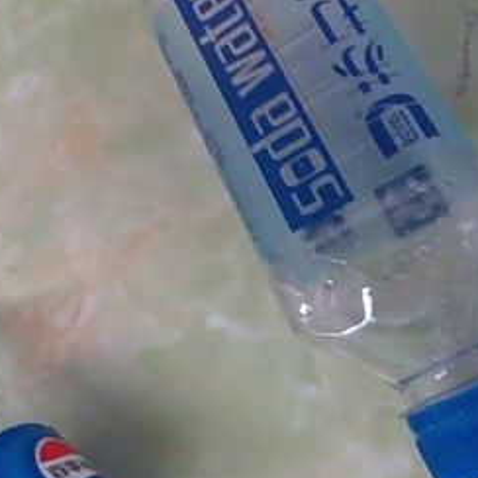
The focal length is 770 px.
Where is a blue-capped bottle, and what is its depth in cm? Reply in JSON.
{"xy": [343, 169], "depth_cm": 17.4}
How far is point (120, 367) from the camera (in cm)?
25.3
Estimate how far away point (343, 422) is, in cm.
21.7
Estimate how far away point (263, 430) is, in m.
0.227
